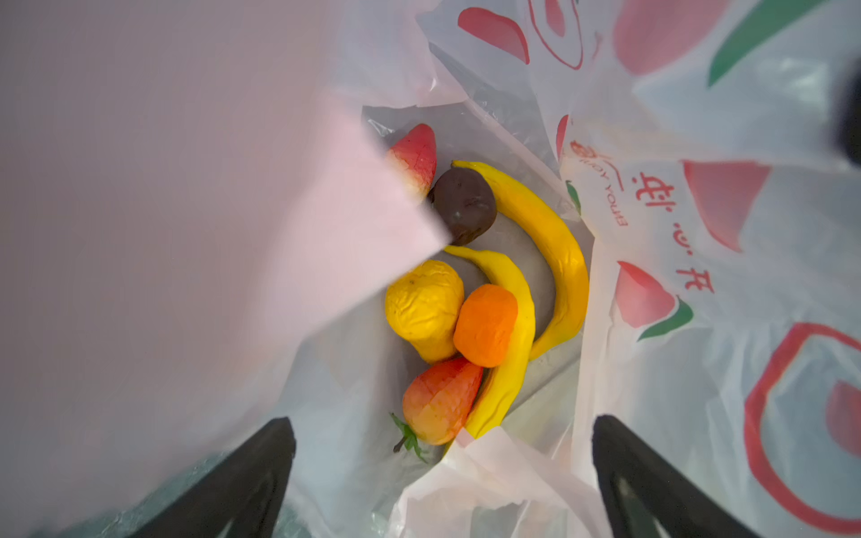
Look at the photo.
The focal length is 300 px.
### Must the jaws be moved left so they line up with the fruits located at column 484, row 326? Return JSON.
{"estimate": false}

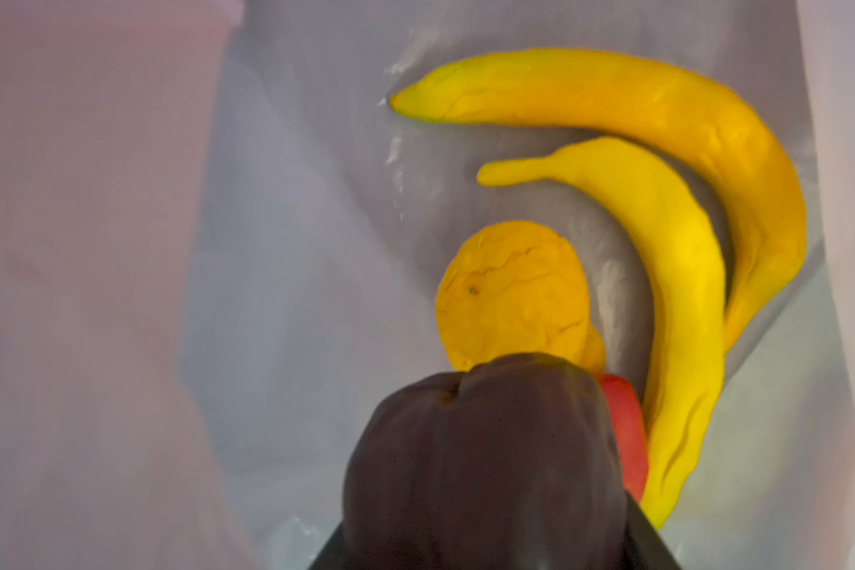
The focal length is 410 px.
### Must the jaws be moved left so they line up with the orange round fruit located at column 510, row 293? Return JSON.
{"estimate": false}

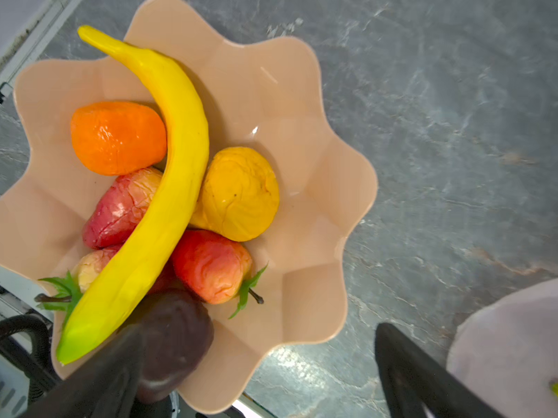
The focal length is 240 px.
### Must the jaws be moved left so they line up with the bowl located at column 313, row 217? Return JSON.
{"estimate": false}

